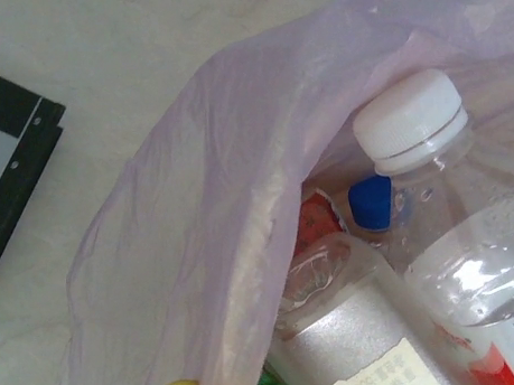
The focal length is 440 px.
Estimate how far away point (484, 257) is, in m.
0.148
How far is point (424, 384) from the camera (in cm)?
15.5
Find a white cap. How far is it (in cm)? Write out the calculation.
Position in the image: (421, 110)
Opposite edges: (389, 89), (433, 154)
Apparent span = sqrt((433 - 389)**2 + (154 - 89)**2) = 78 px
Physical span ~ 2.5 cm
Distance = focal length * physical span / apparent span = 440 * 2.5 / 78 = 14.1 cm
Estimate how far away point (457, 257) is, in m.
0.150
